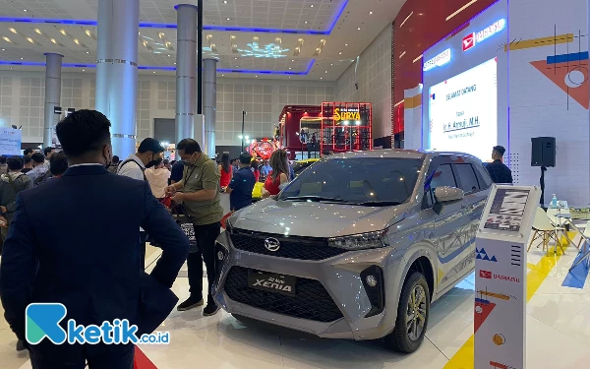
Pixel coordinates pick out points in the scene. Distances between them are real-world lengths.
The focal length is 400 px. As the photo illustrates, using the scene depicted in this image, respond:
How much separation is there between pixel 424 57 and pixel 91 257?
44.4 feet

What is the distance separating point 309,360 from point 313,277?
0.72m

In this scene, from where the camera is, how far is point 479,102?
980 cm

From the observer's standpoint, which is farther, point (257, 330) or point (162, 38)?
point (162, 38)

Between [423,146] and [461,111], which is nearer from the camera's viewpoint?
[461,111]

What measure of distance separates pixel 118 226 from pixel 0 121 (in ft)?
116

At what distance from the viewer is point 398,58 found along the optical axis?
1675 centimetres

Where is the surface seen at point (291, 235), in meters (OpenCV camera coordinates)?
(-0.02, 0.36, 2.80)

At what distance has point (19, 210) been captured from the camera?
1388mm

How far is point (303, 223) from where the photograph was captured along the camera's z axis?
2.87m

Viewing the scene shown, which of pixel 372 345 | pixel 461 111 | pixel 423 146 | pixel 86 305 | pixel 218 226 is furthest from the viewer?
pixel 423 146

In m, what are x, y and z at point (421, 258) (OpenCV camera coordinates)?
(1.00, 0.58, 3.17)

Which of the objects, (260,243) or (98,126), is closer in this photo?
(98,126)

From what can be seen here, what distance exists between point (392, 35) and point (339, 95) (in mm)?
12402

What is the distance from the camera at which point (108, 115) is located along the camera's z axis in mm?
8227

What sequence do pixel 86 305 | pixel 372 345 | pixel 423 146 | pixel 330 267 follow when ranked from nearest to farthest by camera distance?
pixel 86 305 < pixel 330 267 < pixel 372 345 < pixel 423 146

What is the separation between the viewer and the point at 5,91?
97.6 ft

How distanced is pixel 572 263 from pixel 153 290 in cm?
631

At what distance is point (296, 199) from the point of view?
3.59 metres

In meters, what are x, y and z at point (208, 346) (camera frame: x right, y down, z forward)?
(-0.68, 1.29, 3.18)

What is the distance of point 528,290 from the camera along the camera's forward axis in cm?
464

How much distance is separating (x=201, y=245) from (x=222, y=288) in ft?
2.76

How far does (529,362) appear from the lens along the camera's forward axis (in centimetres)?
297
